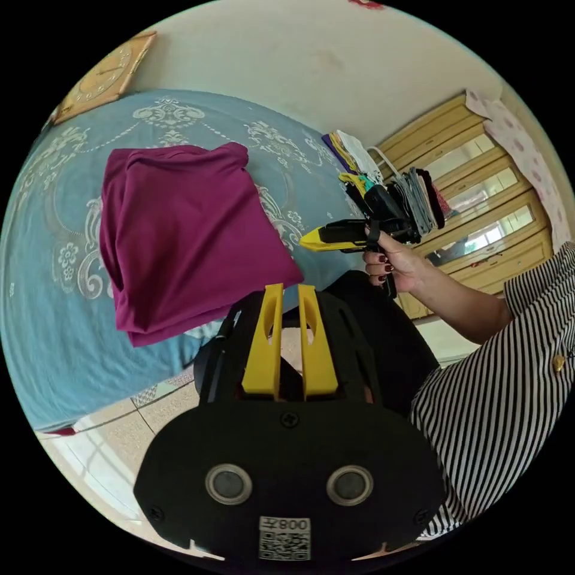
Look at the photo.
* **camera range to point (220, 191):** 277 mm
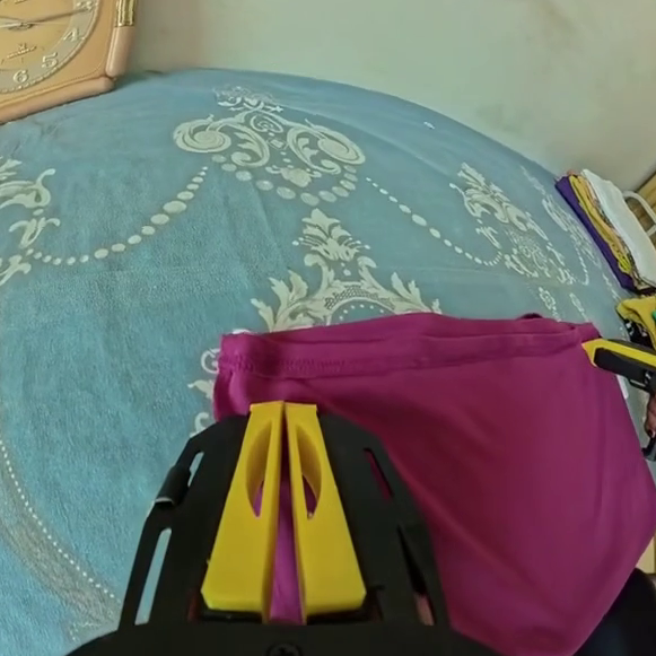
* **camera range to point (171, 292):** 237 mm
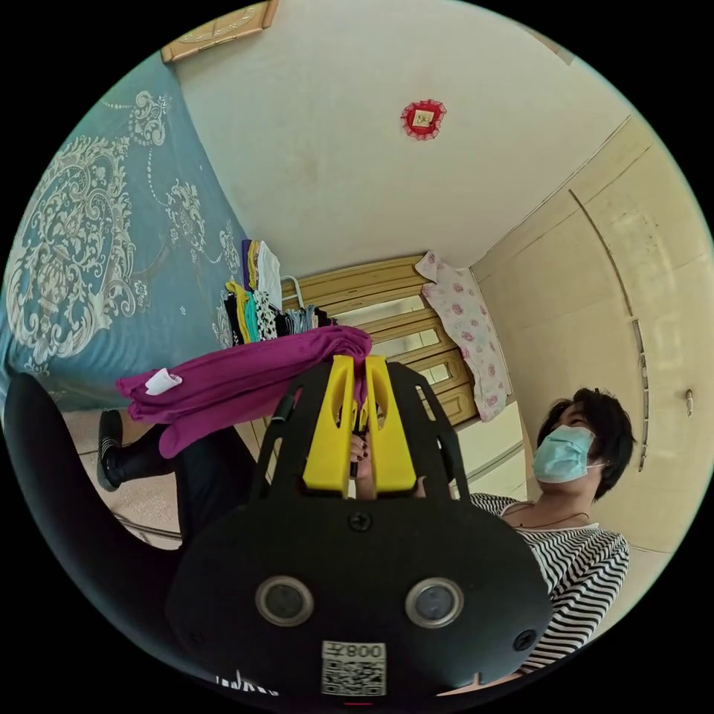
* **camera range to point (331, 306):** 2052 mm
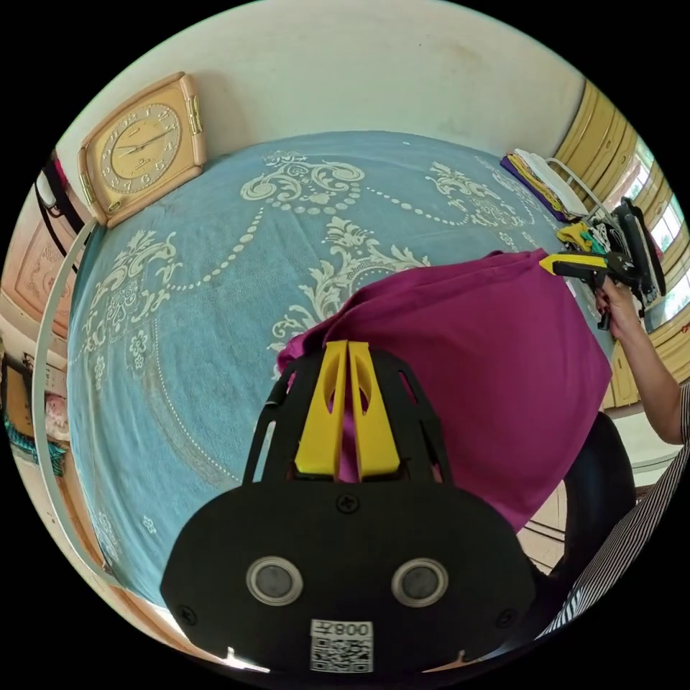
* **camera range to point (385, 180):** 341 mm
